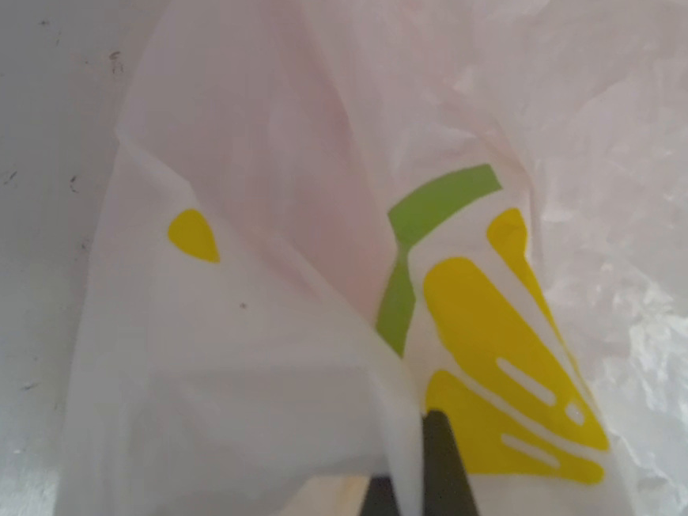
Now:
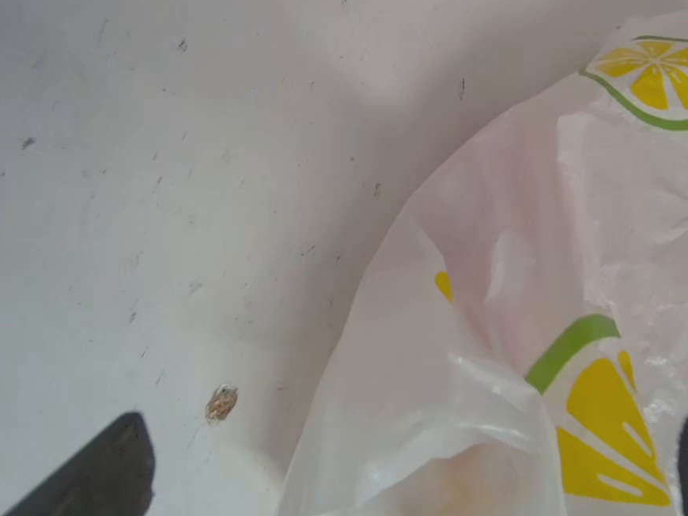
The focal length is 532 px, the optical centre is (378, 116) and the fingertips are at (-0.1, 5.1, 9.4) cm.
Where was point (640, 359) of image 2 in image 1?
[533, 218]
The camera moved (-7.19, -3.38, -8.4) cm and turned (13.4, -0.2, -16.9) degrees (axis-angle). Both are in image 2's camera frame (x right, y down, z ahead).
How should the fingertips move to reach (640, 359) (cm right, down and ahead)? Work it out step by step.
Match in image 1: (533, 218)
Lens distortion: small
With the camera's turn undone = (533, 218) rotated by (-13.4, 0.2, 16.9) degrees = (490, 400)
Disparity in x = 490 - 640 = -150 px
Pixels from centre = 490 - 378 = 112 px
Depth = (focal length · move right - pixels from centre · move ahead) / disparity = (532 · (-7.19) - 112 · (-8.4)) / (-150) = (-3825.08 - (-940.8)) / (-150) = -2884.28 / (-150) = 19.2 cm
Right of the camera ≈ 9.4 cm
Down from the camera ≈ 8.2 cm
Offset = (right, down, depth) - fingertips = (9.4, 8.2, 19.2) - (-0.1, 5.1, 9.4) = (9.5, 3.1, 9.8) cm
Would closing now pinch that exact spot? no
